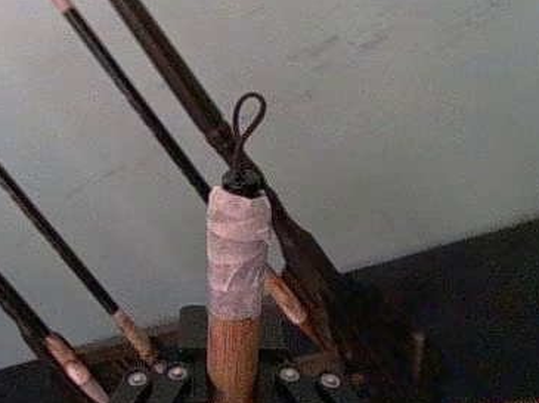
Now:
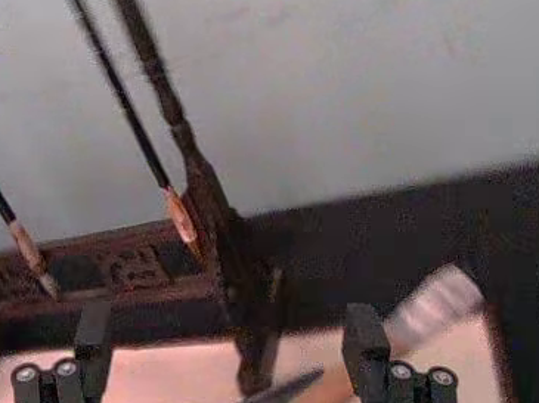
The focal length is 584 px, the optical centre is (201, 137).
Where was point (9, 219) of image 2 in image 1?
[112, 310]
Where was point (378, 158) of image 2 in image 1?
[528, 179]
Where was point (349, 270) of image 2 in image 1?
[511, 326]
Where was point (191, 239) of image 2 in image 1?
[300, 320]
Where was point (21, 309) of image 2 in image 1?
hidden
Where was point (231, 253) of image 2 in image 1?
[350, 330]
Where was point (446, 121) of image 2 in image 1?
out of view
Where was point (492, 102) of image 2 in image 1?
out of view
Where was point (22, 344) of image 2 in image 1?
out of view
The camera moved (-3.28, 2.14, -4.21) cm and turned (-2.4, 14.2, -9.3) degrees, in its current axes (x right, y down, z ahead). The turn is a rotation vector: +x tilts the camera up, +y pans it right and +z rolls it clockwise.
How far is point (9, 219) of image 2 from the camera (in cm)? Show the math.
Same point in image 1: (112, 310)
Lens distortion: small
Without the rotation = (112, 310) rotated by (2.4, -14.2, 9.3) degrees = (-70, 266)
Disparity in x = -70 - 9 = -79 px
Pixels from centre = -70 - 201 = -271 px
Depth = (focal length * move right - pixels from centre * move ahead) / disparity = (584 * (-3.28) - (-271) * (-4.21)) / (-79) = (-1915.52 - 1140.91) / (-79) = -3056.43 / (-79) = 38.7 cm
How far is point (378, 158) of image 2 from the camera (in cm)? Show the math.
Same point in image 1: (528, 179)
Lens distortion: small
Without the rotation = (528, 179) rotated by (2.4, -14.2, 9.3) degrees = (350, 188)
Disparity in y = 188 - 158 = 30 px
Pixels from centre = 188 - 137 = 51 px
Depth = (focal length * move down - pixels from centre * move ahead) / disparity = (584 * 2.14 - 51 * (-4.21)) / 30 = (1249.76 - (-214.71)) / 30 = 1464.47 / 30 = 48.8 cm
